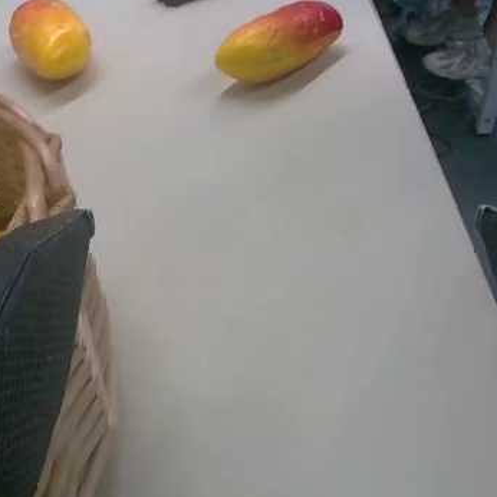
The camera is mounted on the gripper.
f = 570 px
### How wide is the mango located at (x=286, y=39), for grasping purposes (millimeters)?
The mango located at (x=286, y=39) is roughly 45 mm across.

